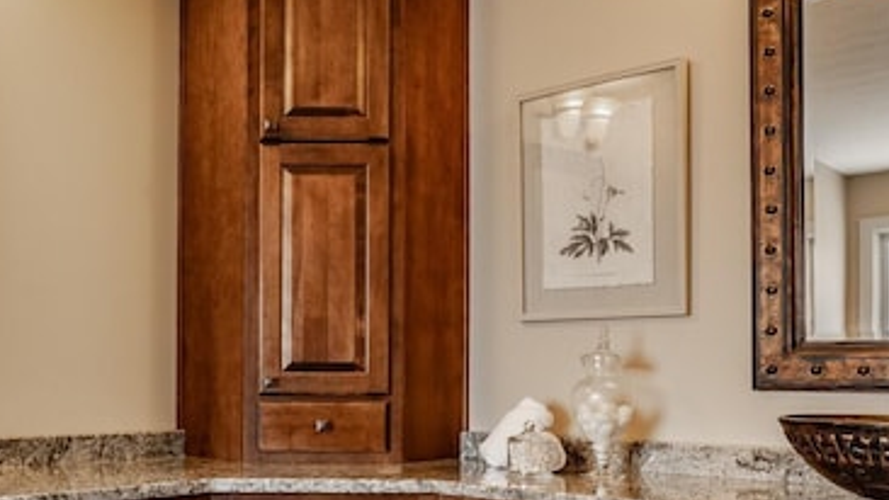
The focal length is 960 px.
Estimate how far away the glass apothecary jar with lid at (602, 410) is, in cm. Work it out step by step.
Opposite edges: (585, 353), (620, 470)
Physical size ≈ 31.8 cm
Size in the image = sqrt((620 - 585)^2 + (470 - 353)^2) = 122 px
Distance = focal length * physical size / size in the image = 960 * 31.8 / 122 = 250.2 cm
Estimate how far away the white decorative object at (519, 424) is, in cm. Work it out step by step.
Opposite edges: (483, 459), (546, 404)
Physical size ≈ 22.7 cm
Size in the image = sqrt((546 - 483)^2 + (459 - 404)^2) = 84 px
Distance = focal length * physical size / size in the image = 960 * 22.7 / 84 = 259.4 cm
